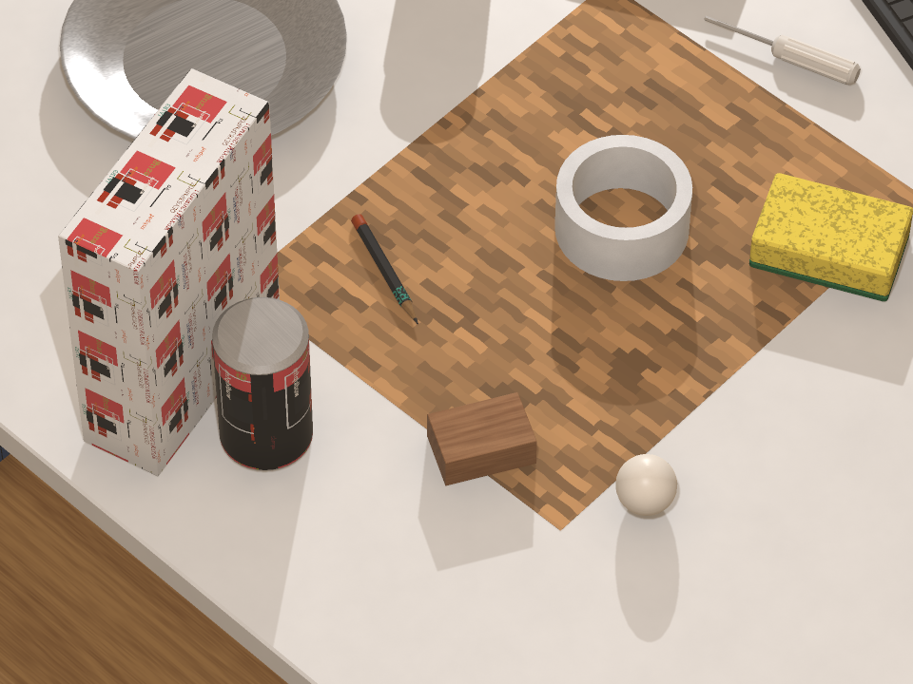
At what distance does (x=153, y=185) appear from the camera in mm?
2579

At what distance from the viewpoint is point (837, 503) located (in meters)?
2.713

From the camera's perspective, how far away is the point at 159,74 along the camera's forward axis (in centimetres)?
294.2

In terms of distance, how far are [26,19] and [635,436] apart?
60.2 centimetres

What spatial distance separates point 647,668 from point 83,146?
24.15 inches

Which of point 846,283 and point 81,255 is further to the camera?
point 846,283

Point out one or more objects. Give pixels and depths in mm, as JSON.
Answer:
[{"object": "plate", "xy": [208, 38], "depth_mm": 2964}, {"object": "screwdriver", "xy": [805, 55], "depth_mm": 2939}]

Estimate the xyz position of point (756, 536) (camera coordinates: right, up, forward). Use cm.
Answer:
(20.8, -13.5, 269.6)

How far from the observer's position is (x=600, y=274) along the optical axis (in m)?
2.828

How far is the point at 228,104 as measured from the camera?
8.602 ft

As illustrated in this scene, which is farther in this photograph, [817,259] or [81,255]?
[817,259]

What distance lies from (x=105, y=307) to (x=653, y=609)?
16.87 inches

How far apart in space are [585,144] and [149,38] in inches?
14.17

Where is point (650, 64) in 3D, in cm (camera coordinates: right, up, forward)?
(14.7, 21.2, 295.6)

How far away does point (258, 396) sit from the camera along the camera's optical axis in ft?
8.700

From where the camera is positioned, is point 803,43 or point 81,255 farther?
point 803,43

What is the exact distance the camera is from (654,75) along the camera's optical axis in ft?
9.674

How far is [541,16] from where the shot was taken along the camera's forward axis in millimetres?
2985
